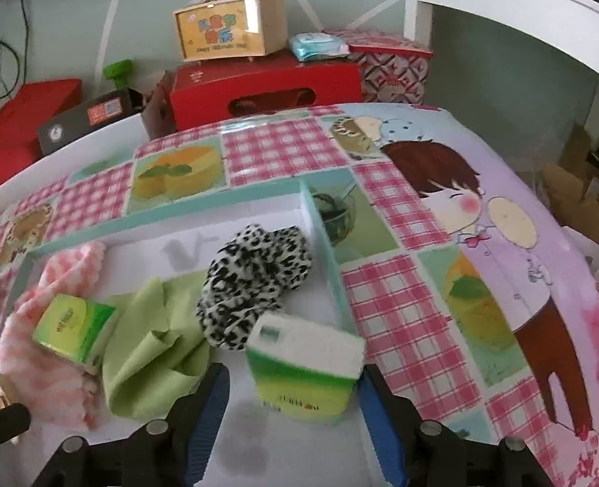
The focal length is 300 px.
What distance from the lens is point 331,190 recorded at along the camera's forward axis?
0.916 feet

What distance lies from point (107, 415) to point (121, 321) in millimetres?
66

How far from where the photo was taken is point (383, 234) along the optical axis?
0.239 metres

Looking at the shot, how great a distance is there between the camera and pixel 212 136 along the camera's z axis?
0.364 metres

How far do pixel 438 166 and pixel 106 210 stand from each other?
1.208ft

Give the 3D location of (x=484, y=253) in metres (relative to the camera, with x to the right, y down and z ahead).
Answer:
(0.153, 0.003, 0.215)

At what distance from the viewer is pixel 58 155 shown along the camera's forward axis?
0.370 meters

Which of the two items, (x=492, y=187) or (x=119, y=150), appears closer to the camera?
(x=492, y=187)

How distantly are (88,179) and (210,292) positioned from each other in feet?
1.056

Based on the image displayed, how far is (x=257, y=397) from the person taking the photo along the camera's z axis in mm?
156

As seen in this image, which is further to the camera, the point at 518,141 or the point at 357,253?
the point at 518,141

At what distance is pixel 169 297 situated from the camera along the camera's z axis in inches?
7.79

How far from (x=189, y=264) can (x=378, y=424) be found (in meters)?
0.188

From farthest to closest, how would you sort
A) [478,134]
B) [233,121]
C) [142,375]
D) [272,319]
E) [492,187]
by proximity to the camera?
[478,134] → [233,121] → [492,187] → [142,375] → [272,319]

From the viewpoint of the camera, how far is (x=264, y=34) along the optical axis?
1.470 feet

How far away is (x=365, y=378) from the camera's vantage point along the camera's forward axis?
0.326 feet

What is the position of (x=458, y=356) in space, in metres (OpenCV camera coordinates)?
(0.104, 0.069, 0.165)

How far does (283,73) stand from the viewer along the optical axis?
45.5cm

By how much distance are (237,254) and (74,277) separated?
147 mm

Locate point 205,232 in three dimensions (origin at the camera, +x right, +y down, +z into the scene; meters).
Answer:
(-0.079, -0.010, 0.246)

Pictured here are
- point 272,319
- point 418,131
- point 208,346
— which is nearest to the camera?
point 272,319

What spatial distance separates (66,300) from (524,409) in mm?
331

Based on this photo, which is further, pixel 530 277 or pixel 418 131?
pixel 418 131
